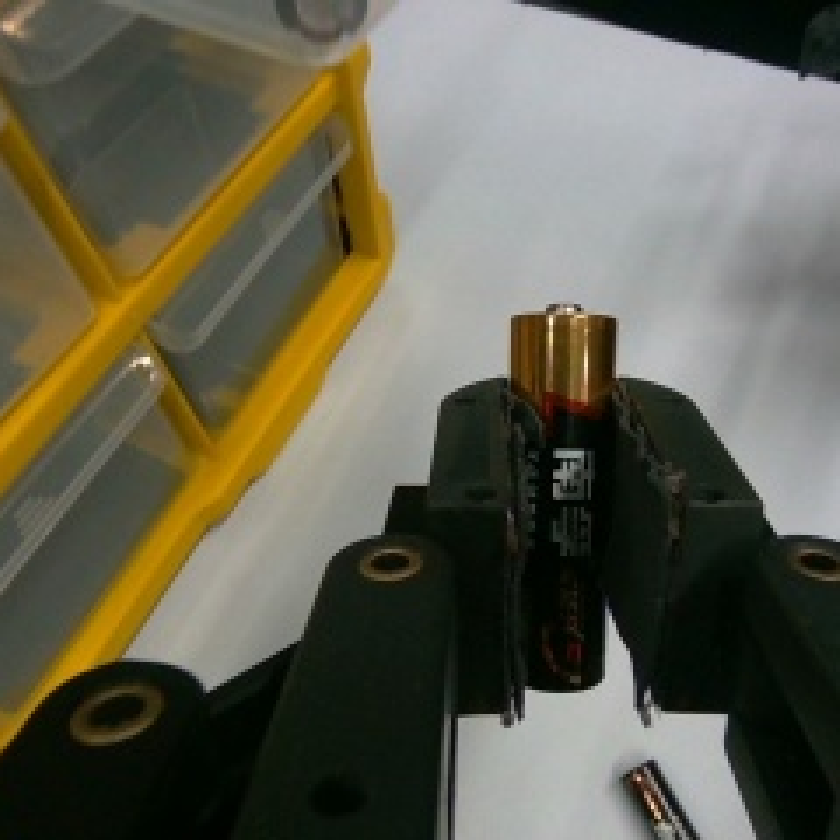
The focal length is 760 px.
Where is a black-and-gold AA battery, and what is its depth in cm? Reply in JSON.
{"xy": [565, 341], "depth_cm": 8.6}
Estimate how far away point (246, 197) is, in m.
0.255
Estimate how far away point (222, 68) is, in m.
0.232
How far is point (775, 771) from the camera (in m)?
0.065
